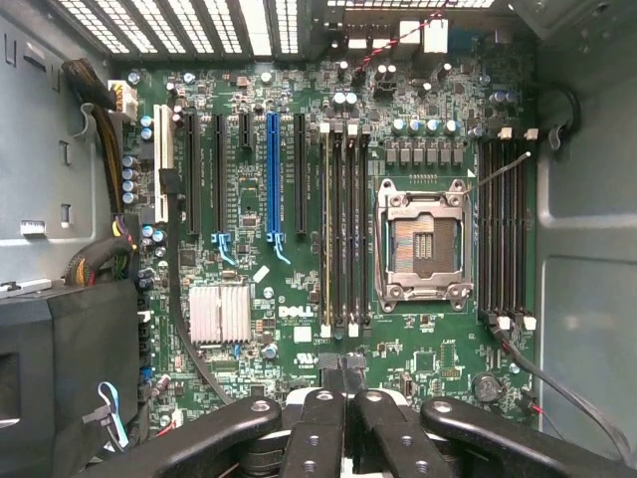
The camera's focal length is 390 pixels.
Can you tell how far pixel (562, 283) is from the camera (centimetres)?

about 28.6 cm

Farther one, pixel (301, 257) or pixel (136, 19)?

pixel (301, 257)

the depth at the open processor socket @ (419, 246) (centimetres)?

about 30.8 cm

How far away does pixel (237, 386) sit from the point where this was shot (centimetres)?

about 30.8 cm

How far is pixel (283, 306) away from the open processor socket @ (419, 246) (centimetres)?

about 11.7 cm

Tell me how far into the scene pixel (576, 58) sits, measured from the camera. (in centimetres)

about 26.8 cm

How far into the scene is pixel (283, 306), counting from the camera (centimetres)?

about 30.8 cm

